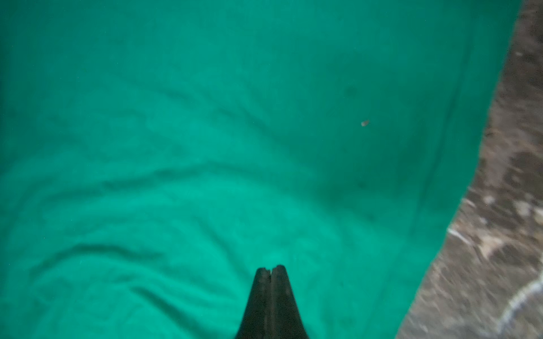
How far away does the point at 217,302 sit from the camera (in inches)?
6.42

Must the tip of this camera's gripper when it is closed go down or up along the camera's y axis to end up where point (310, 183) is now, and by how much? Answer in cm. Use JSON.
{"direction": "up", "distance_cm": 4.0}

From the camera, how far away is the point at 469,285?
0.13 m

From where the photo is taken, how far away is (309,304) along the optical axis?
0.15 meters

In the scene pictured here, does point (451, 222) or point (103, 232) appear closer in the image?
point (451, 222)

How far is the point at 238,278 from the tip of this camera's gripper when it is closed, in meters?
0.07

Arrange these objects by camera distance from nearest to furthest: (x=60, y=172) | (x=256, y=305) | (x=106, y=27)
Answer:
(x=256, y=305)
(x=106, y=27)
(x=60, y=172)

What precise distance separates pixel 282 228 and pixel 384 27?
142 mm

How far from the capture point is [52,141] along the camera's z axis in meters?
0.17

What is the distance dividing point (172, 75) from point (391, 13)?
153mm

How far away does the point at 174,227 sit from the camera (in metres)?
0.16

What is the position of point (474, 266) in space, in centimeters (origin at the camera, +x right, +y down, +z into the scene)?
(14.0, 6.3, 13.0)

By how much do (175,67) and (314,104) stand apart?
4.16 inches

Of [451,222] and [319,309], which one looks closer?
[451,222]

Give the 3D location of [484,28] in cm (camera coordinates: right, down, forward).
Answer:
(12.6, -7.6, 11.1)

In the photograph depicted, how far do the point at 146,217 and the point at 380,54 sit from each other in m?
0.21

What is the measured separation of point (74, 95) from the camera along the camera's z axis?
15.8cm

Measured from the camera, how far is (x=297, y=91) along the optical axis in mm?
131

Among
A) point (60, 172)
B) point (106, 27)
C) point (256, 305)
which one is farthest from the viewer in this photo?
point (60, 172)

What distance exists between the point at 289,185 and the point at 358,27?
0.11m

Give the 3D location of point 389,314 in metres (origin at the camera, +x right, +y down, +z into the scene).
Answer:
(0.089, 0.102, 0.142)

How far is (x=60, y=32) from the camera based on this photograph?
153mm

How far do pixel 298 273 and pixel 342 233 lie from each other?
0.05 m

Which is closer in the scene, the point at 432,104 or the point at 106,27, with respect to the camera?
the point at 432,104

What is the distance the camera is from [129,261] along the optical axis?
171mm

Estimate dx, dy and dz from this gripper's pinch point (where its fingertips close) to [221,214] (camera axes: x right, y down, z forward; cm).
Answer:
(-4.0, -1.6, 5.6)

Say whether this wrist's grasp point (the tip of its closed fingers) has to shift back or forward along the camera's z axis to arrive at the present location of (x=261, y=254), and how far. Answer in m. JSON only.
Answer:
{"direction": "forward", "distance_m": 0.056}
